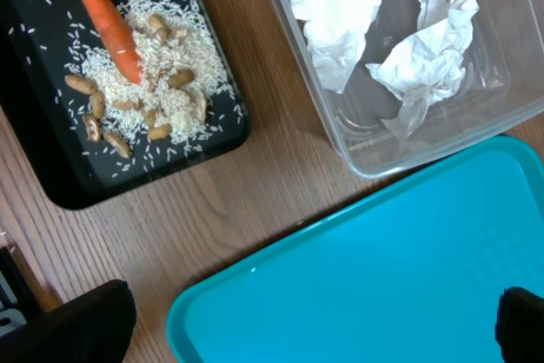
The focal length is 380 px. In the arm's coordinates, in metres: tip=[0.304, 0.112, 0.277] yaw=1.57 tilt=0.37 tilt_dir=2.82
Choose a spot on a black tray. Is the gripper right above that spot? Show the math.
Black tray: at (20, 131)
Spot straight below the gripper: (282, 170)
Error right in the picture ~ -0.223 m
Error up in the picture ~ 0.038 m
Picture right, in the arm's axes = (cos(yaw), sin(yaw)) = (cos(1.57), sin(1.57)) = (0.001, 1.000)
Picture up, in the arm's axes = (-sin(yaw), cos(yaw)) = (-1.000, 0.001)
Move = error right * picture right + error up * picture up = -0.223 * (0.001, 1.000) + 0.038 * (-1.000, 0.001) = (-0.038, -0.223) m
Target = tip + move = (0.304, 0.112) + (-0.038, -0.223) = (0.266, -0.111) m
Distance to move = sqrt((-0.038)**2 + (-0.223)**2) = 0.226 m
Lined up (within 0.02 m)? 0.226 >= 0.02, so no
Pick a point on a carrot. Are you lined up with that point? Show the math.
Carrot: at (104, 19)
Spot straight below the gripper: (282, 170)
Error right in the picture ~ -0.151 m
Error up in the picture ~ 0.133 m
Picture right, in the arm's axes = (cos(yaw), sin(yaw)) = (cos(1.57), sin(1.57)) = (0.001, 1.000)
Picture up, in the arm's axes = (-sin(yaw), cos(yaw)) = (-1.000, 0.001)
Move = error right * picture right + error up * picture up = -0.151 * (0.001, 1.000) + 0.133 * (-1.000, 0.001) = (-0.133, -0.151) m
Target = tip + move = (0.304, 0.112) + (-0.133, -0.151) = (0.171, -0.039) m
Distance to move = sqrt((-0.133)**2 + (-0.151)**2) = 0.201 m
Lined up (within 0.02 m)? 0.201 >= 0.02, so no
